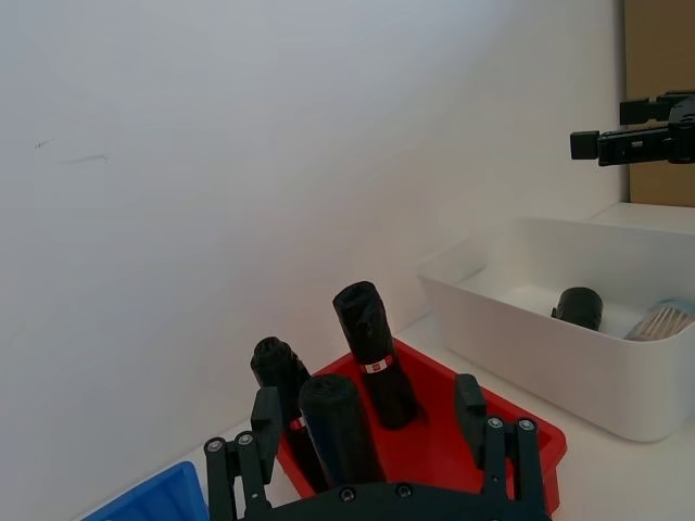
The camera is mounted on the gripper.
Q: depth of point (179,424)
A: Somewhere near 49.0 cm.
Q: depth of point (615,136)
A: Somewhere near 27.4 cm.
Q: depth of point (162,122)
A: Somewhere near 43.0 cm.
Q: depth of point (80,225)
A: Somewhere near 41.0 cm.
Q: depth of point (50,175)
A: Somewhere near 39.3 cm.
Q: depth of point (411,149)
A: Somewhere near 58.0 cm.
